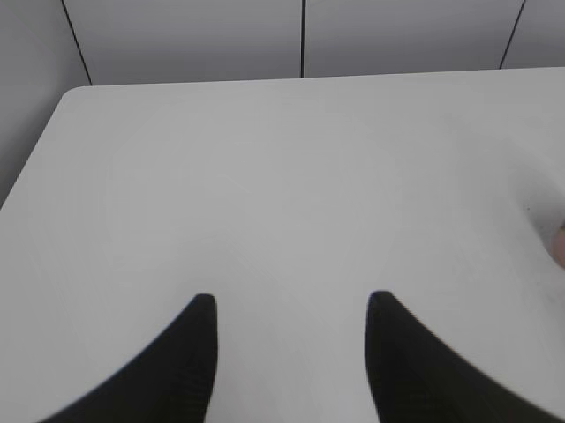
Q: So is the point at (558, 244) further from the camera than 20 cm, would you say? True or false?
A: true
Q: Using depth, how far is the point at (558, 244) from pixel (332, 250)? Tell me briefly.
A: approx 23.2 cm
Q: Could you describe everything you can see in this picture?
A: A plain white tabletop fills most of the view, with a grey panelled surface with dark seams beyond it. Two dark, blurry gripper fingers reach in from the bottom edge. A small part of a brownish-pink object shows at the right edge, with a soft shadow beside it.
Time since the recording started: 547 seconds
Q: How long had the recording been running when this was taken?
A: 547 seconds
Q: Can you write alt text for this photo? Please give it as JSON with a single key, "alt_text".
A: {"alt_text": "Two dark gripper fingers above a mostly empty white table, with part of a brownish-pink object at the right edge."}
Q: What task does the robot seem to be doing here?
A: Unclear; the gripper is open over a mostly bare table.
